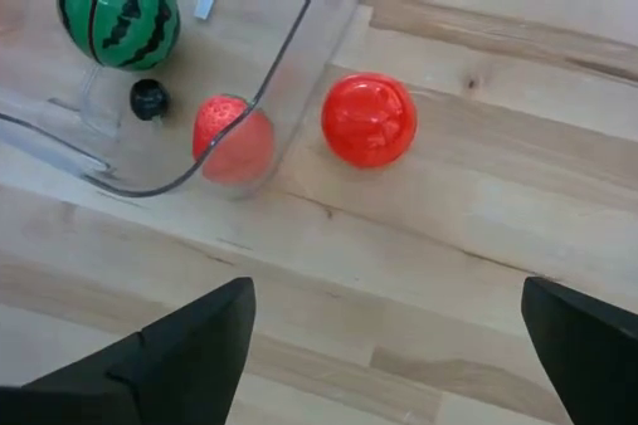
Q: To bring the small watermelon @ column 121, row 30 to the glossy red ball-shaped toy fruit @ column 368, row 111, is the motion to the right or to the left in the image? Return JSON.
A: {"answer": "right"}
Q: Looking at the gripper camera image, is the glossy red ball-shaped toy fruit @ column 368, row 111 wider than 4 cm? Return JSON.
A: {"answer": true}
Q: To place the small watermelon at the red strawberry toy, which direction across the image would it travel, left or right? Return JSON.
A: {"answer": "right"}
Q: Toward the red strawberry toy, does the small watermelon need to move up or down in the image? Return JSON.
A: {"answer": "down"}
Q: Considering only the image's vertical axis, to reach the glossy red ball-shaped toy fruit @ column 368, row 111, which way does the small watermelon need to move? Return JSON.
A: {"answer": "down"}
